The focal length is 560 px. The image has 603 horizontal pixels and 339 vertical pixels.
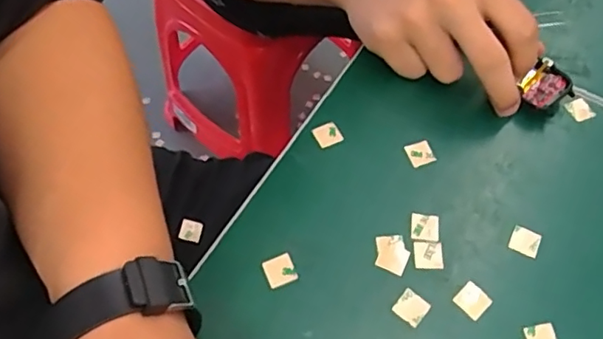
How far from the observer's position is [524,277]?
0.991 feet

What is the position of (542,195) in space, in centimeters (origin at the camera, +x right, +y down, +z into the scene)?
(14.2, 1.5, 32.4)

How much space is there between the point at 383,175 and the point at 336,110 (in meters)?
0.052

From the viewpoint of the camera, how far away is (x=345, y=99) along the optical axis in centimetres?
35.7

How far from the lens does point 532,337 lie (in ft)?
0.935

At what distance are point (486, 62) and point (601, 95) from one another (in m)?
0.101

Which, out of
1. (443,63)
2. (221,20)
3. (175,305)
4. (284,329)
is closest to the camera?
(175,305)

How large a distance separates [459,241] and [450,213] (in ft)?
0.056

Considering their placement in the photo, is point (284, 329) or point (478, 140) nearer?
point (284, 329)

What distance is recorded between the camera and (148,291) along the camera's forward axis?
0.225 m

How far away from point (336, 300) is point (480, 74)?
0.515 feet

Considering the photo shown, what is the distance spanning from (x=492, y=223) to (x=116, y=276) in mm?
203

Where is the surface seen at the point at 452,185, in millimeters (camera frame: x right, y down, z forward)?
(90, 9, 328)

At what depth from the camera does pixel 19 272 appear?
28.2 centimetres

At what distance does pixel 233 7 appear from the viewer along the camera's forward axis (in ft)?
2.398

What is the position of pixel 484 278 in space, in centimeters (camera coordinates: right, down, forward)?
(9.9, 5.8, 30.2)

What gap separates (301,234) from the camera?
1.047ft

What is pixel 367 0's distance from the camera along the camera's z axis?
14.12 inches

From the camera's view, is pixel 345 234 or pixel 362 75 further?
pixel 362 75

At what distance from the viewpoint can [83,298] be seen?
23.3 cm

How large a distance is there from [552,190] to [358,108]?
12.7cm

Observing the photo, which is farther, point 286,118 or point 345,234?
point 286,118

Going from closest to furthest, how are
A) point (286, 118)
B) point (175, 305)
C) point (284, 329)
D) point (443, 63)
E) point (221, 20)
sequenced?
point (175, 305) → point (284, 329) → point (443, 63) → point (221, 20) → point (286, 118)
